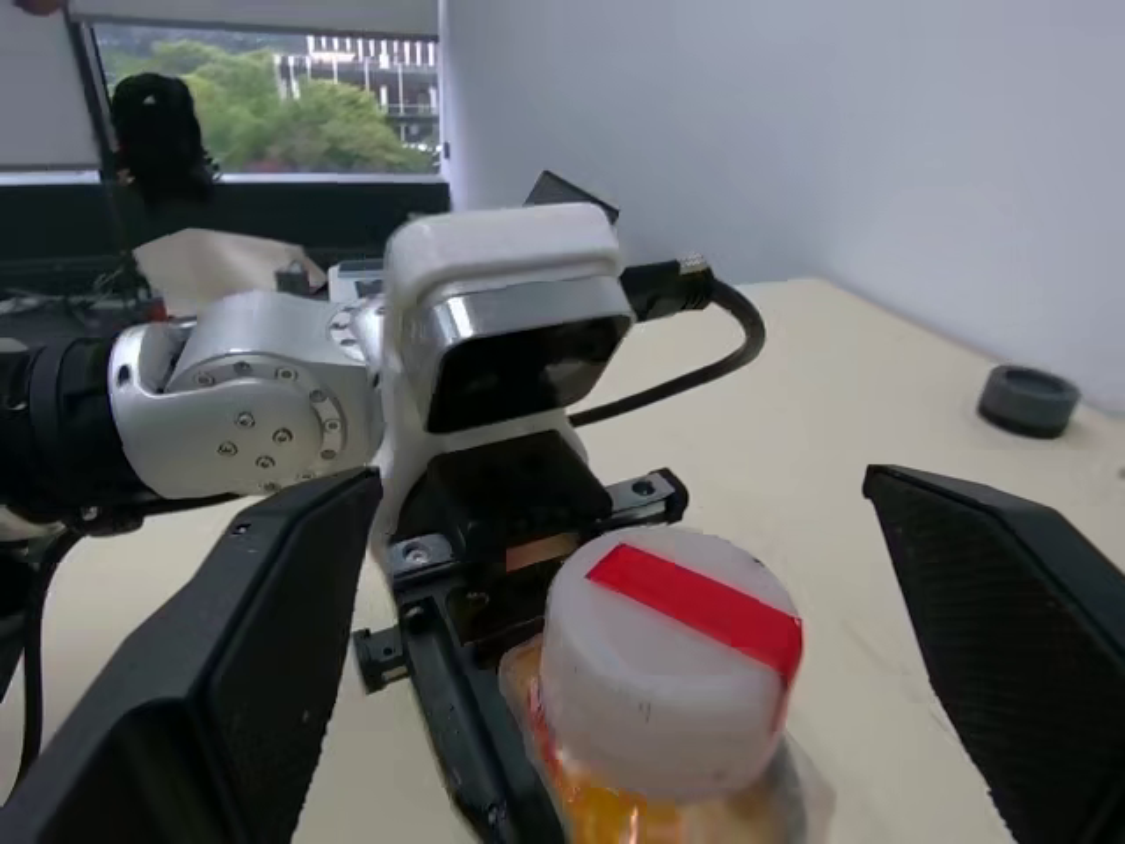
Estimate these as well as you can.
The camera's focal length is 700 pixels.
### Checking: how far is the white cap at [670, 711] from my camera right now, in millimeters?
93 millimeters

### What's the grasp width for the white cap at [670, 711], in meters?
0.04 meters

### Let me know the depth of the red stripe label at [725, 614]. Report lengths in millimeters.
102 millimeters

